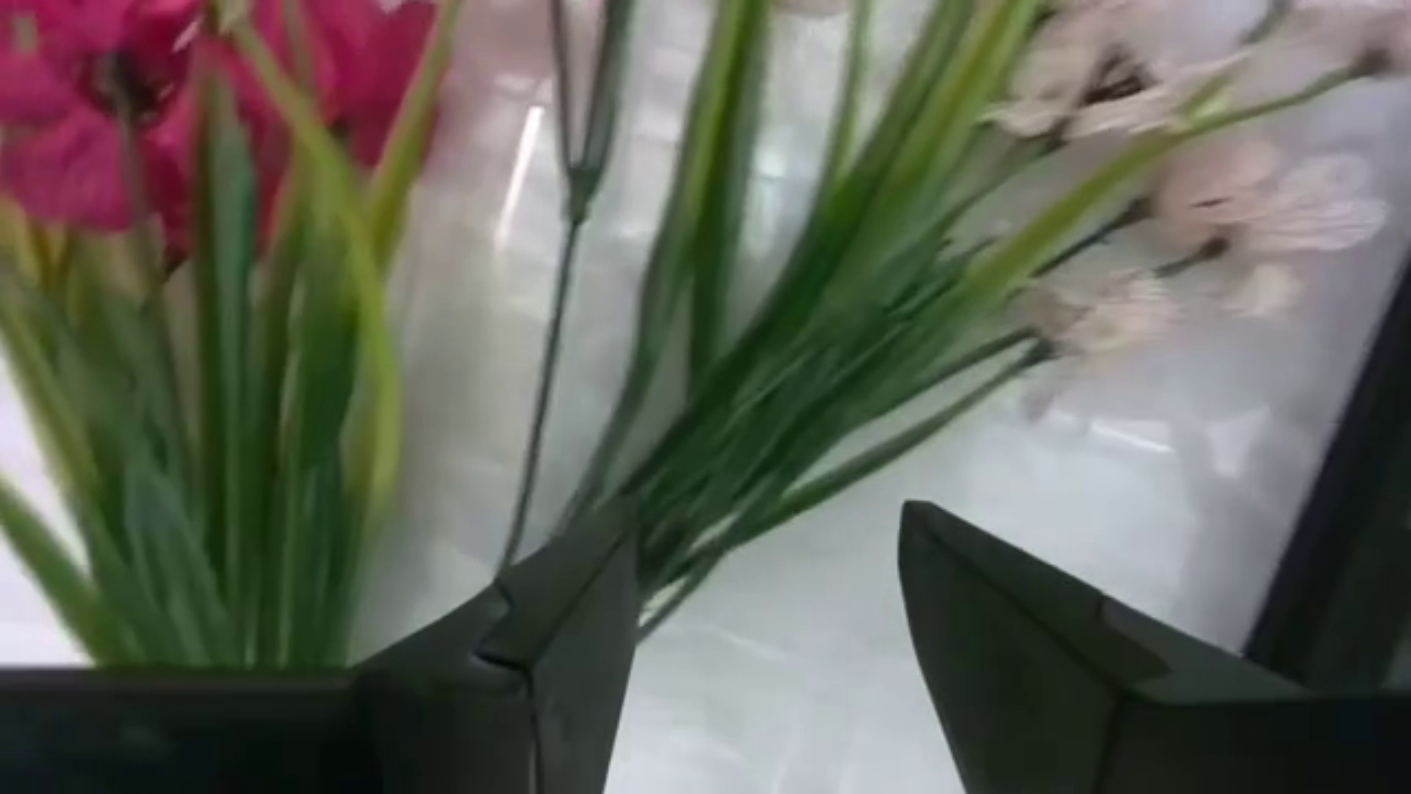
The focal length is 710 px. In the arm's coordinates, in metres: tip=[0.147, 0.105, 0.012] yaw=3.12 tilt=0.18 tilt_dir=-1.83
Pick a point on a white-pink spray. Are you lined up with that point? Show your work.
White-pink spray: pixel (1147, 164)
Where the gripper would land: (762, 482)
Offset right in the picture ≈ 0.071 m
Offset up in the picture ≈ 0.057 m
Picture right, in the arm's axes = (cos(yaw), sin(yaw)) = (cos(3.12), sin(3.12)) = (-1.000, 0.022)
Picture up, in the arm's axes = (-sin(yaw), cos(yaw)) = (-0.022, -1.000)
Move = offset right × picture right + offset up × picture up = 0.071 × (-1.000, 0.022) + 0.057 × (-0.022, -1.000) = (-0.072, -0.055) m
New position = tip + move = (0.147, 0.105) + (-0.072, -0.055) = (0.075, 0.050) m
Length of the move = √((-0.072)² + (-0.055)²) = 0.091 m
Lined up (within 0.02 m)? 0.091 ≥ 0.02, so no
